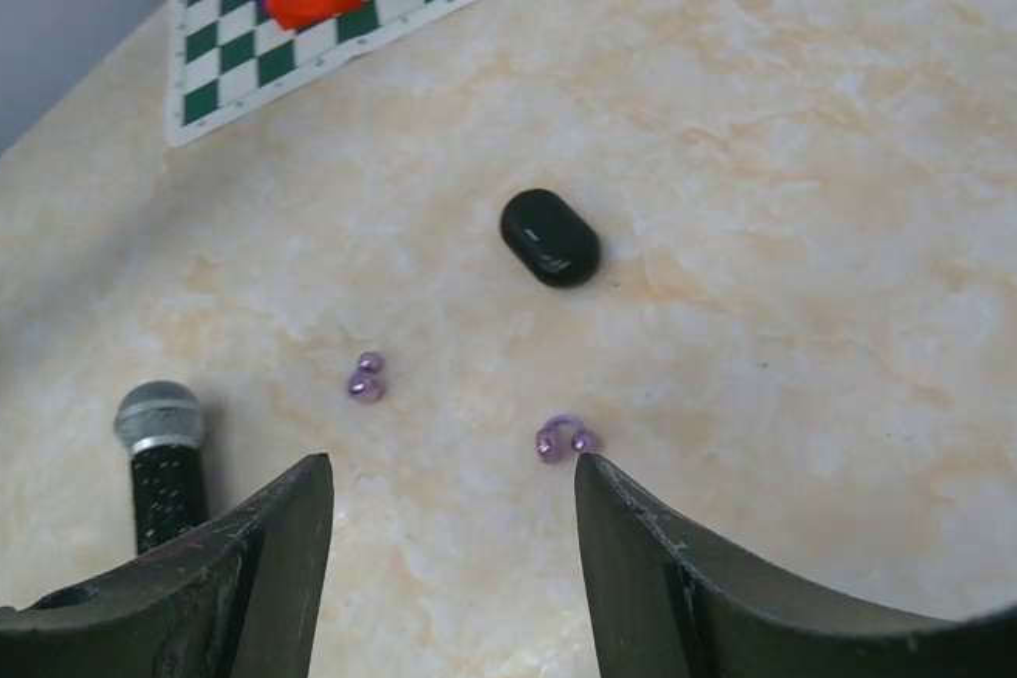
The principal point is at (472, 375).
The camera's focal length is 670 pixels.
Q: Give the 3D coordinates of the mic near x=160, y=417 relative to the camera origin, in m, with the axis convention x right, y down, z forward.
A: (-0.180, 0.024, 0.384)
Q: pos of the black oval pod relative to cam, x right, y down, z forward, in m
A: (0.042, -0.072, 0.354)
